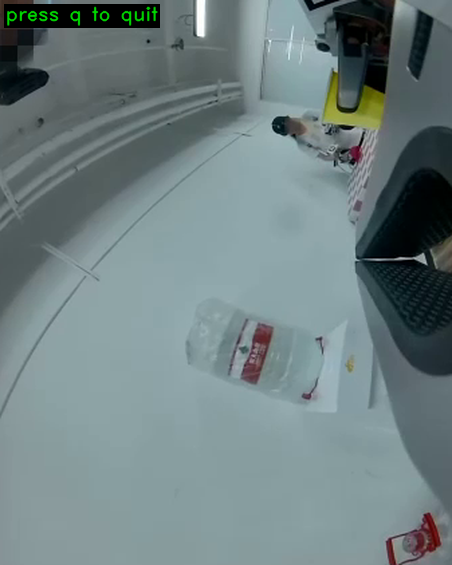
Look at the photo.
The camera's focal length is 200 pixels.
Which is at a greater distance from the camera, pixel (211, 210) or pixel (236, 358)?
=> Pixel (211, 210) is the more distant one.
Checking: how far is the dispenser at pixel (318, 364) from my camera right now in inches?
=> About 22.9 inches from the camera.
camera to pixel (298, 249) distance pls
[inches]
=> Close to 41.9 inches.
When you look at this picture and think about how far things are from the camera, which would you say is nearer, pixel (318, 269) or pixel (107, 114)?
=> Pixel (318, 269) is the nearer one.
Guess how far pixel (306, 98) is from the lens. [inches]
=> Roughly 85.4 inches.
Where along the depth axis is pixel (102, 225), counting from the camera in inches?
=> Close to 50.4 inches.
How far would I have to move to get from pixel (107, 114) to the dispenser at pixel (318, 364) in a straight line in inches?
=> About 80.8 inches, straight-line.
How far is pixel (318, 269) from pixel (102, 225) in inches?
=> I get 55.3 inches.
